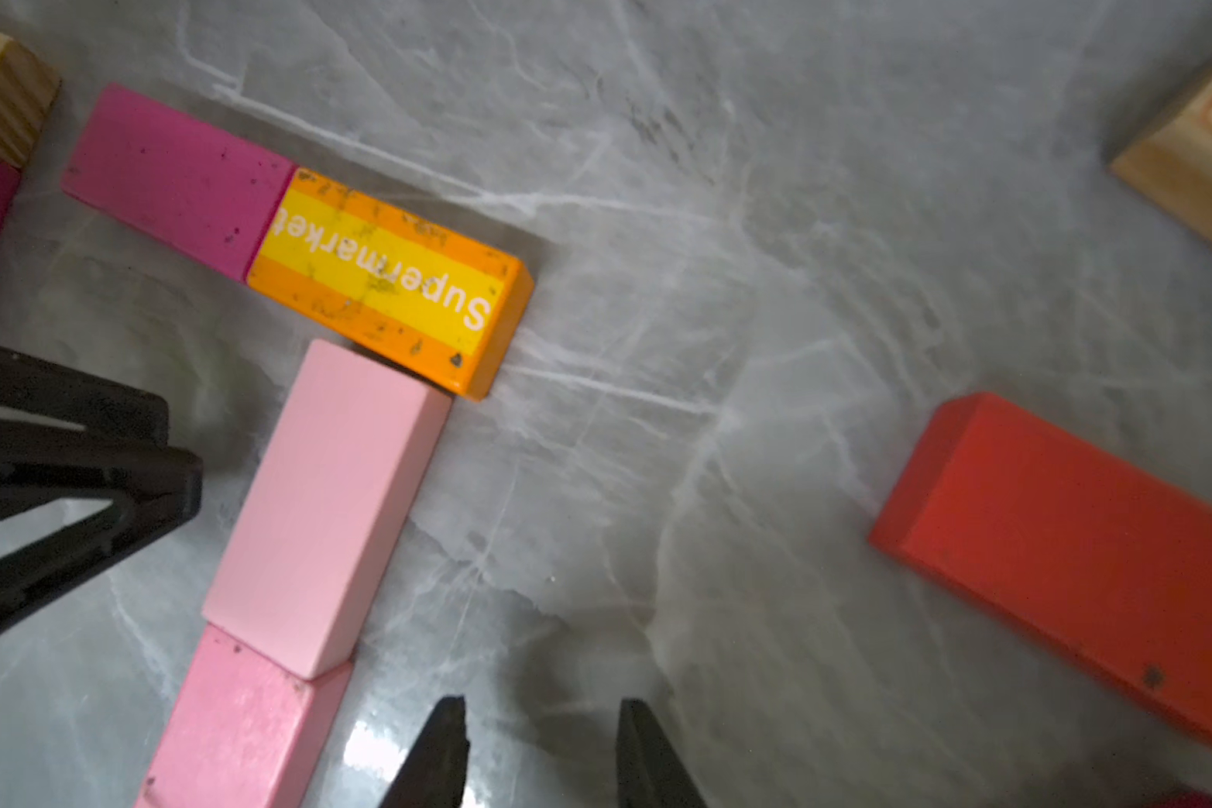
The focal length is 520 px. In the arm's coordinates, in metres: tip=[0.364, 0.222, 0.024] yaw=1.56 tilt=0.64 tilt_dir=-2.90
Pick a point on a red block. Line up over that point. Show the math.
Red block: pixel (1091, 564)
Where the gripper would land: (556, 703)
Gap right in the picture ≈ 0.088 m
Gap up in the picture ≈ 0.030 m
Picture right, in the arm's axes = (cos(yaw), sin(yaw)) = (cos(1.56), sin(1.56)) = (0.011, 1.000)
Picture up, in the arm's axes = (-sin(yaw), cos(yaw)) = (-1.000, 0.011)
Move = gap right × picture right + gap up × picture up = 0.088 × (0.011, 1.000) + 0.030 × (-1.000, 0.011) = (-0.029, 0.088) m
Target = tip + move = (0.364, 0.222) + (-0.029, 0.088) = (0.335, 0.310) m
Length of the move = √((-0.029)² + 0.088²) = 0.093 m
Already lined up (within 0.02 m)? 0.093 ≥ 0.02, so no
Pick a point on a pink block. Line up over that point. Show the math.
Pink block: pixel (231, 765)
Where the gripper would land: (556, 703)
Gap right in the picture ≈ -0.064 m
Gap up in the picture ≈ -0.011 m
Picture right, in the arm's axes = (cos(yaw), sin(yaw)) = (cos(1.56), sin(1.56)) = (0.011, 1.000)
Picture up, in the arm's axes = (-sin(yaw), cos(yaw)) = (-1.000, 0.011)
Move = gap right × picture right + gap up × picture up = -0.064 × (0.011, 1.000) + (-0.011) × (-1.000, 0.011) = (0.010, -0.064) m
Target = tip + move = (0.364, 0.222) + (0.010, -0.064) = (0.374, 0.158) m
Length of the move = √(0.010² + (-0.064)²) = 0.065 m
Already lined up (within 0.02 m)? 0.065 ≥ 0.02, so no
